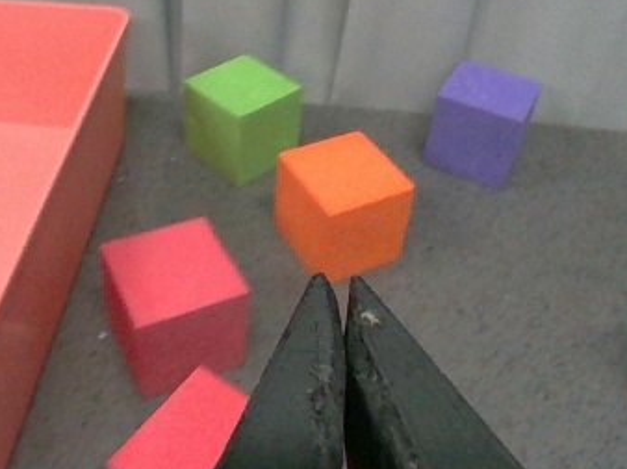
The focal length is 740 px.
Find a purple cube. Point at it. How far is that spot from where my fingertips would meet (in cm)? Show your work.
Where the fingertips would meet: at (333, 302), depth ≈ 10.2 cm
Purple cube: at (485, 102), depth ≈ 51.4 cm
Forward = object depth - fingertip depth = 51.4 - 10.2 = 41.2 cm
Right of the fingertips ≈ 14.7 cm
Down from the fingertips ≈ -6.4 cm
Total distance = sqrt(forward^2 + right^2 + down^2) = sqrt(41.2^2 + 14.7^2 + (-6.4)^2) = 44.2 cm
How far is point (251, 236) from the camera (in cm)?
48.5
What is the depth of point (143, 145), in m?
0.558
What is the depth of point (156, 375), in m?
0.371
